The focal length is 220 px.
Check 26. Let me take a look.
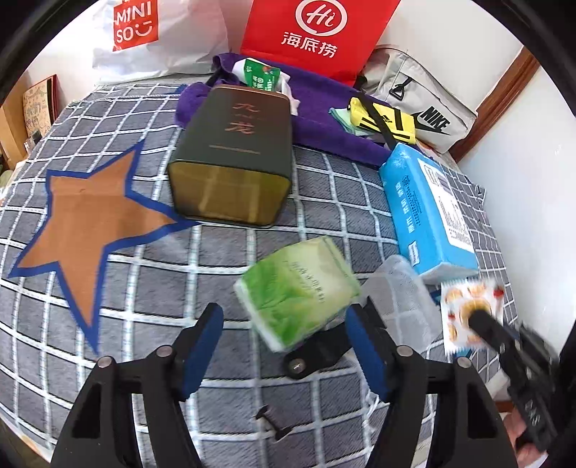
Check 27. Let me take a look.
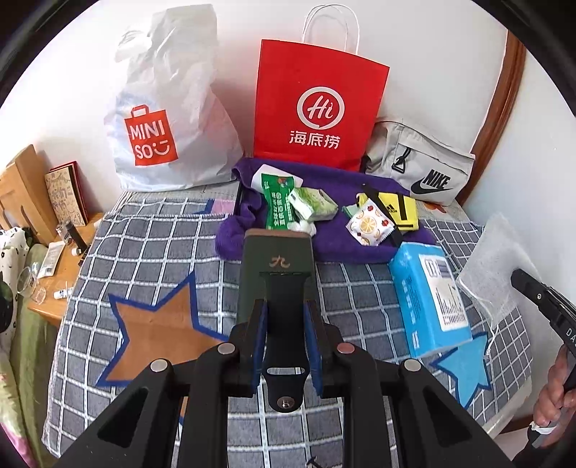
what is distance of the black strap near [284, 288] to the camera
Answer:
5.1 in
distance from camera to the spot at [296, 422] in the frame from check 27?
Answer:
7.0 in
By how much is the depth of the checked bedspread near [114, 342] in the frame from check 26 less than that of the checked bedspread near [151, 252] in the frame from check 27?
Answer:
7.0 in
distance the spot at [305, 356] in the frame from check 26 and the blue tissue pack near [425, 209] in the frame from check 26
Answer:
6.7 in
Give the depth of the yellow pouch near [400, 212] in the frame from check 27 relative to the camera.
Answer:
13.3 in
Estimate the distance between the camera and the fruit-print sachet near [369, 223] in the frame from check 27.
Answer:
13.1 in
